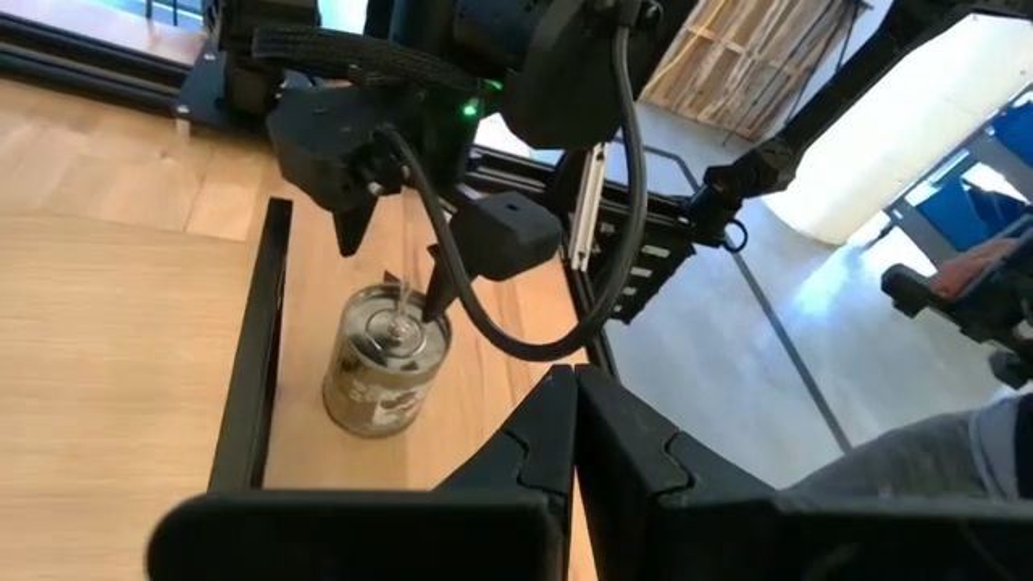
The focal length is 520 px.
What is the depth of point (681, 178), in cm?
305.1
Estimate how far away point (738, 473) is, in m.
0.063
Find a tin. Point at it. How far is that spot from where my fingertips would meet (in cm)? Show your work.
Where the fingertips would meet: at (569, 387), depth ≈ 11.0 cm
Tin: at (389, 354), depth ≈ 34.5 cm
Forward = object depth - fingertip depth = 34.5 - 11.0 = 23.5 cm
Right of the fingertips ≈ -9.7 cm
Down from the fingertips ≈ 1.9 cm
Total distance = √(forward² + right² + down²) = √(23.5² + (-9.7)² + 1.9²) = 25.5 cm
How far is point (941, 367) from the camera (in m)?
2.754
